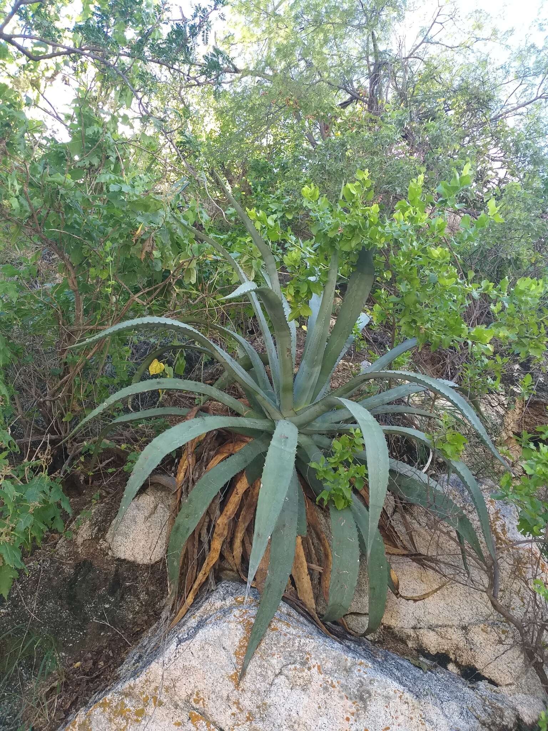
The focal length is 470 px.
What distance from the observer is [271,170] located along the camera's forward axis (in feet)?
11.3

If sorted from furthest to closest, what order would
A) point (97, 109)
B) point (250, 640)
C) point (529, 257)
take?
point (529, 257)
point (97, 109)
point (250, 640)

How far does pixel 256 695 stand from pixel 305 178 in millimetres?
2674

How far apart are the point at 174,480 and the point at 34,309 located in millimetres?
952

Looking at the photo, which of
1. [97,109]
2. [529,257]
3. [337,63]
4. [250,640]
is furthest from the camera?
[337,63]

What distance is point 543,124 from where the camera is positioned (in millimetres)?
3334

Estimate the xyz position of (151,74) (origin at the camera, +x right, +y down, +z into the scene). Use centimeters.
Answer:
(-58, -138, 225)

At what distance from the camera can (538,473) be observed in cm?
138

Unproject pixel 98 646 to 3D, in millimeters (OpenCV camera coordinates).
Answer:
(-639, 1022, 1723)

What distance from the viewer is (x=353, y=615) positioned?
6.11 feet

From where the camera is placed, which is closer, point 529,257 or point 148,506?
point 148,506

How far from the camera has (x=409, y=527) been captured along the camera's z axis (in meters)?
2.04

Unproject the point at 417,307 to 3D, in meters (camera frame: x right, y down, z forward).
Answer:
(0.50, -0.20, 1.63)

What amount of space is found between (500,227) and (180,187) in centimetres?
187

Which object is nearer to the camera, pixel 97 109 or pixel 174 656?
pixel 174 656

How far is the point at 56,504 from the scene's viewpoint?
76.1 inches

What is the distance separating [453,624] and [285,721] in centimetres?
83

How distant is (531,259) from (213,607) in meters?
2.49

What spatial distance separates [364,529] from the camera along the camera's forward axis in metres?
1.76

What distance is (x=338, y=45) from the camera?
12.3 feet

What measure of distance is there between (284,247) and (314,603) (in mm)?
2172

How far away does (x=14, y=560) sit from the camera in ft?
5.04

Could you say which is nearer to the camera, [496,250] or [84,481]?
[84,481]
